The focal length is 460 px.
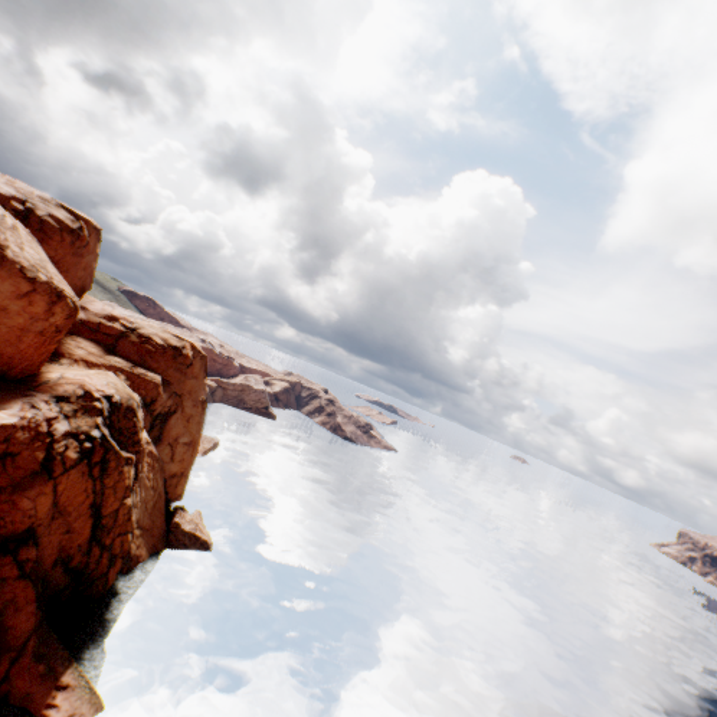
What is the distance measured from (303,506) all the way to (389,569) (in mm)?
17845

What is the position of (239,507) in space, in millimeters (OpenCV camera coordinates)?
(-16699, 20831, 65704)

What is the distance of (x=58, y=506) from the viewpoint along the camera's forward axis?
102 feet

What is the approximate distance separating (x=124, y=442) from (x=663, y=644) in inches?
3714

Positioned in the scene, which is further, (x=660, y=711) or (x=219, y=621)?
(x=660, y=711)

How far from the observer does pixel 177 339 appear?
191ft

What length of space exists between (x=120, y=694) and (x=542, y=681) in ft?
148

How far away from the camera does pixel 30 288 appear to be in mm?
33320

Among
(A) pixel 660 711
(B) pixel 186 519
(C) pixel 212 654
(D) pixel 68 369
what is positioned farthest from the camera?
(A) pixel 660 711

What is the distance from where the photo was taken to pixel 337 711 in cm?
3653

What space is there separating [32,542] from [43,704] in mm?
8901

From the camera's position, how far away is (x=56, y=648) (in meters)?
29.1

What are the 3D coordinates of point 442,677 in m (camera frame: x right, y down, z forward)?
(8.23, 31.07, 46.51)

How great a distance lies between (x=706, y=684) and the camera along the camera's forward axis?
2840 inches

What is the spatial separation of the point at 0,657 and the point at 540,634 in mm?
63376

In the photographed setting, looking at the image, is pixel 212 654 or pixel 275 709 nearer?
pixel 275 709

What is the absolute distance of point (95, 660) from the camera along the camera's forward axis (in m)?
31.9

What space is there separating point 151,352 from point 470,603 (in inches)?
2130

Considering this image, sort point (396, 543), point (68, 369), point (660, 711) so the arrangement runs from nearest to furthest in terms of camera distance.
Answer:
point (68, 369), point (660, 711), point (396, 543)

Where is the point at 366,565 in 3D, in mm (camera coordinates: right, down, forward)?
(1076, 28133, 64339)

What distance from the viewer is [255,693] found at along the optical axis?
35.1m

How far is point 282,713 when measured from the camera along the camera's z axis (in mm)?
34323

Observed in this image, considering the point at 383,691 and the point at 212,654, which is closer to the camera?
the point at 212,654
